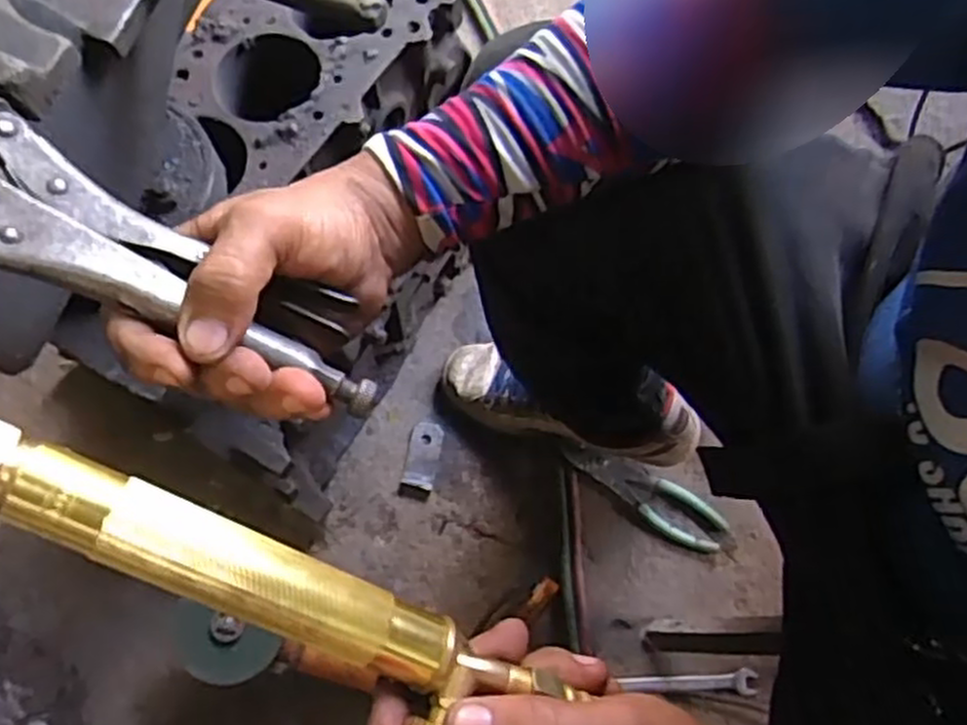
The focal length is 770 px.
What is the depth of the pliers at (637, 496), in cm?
83.4
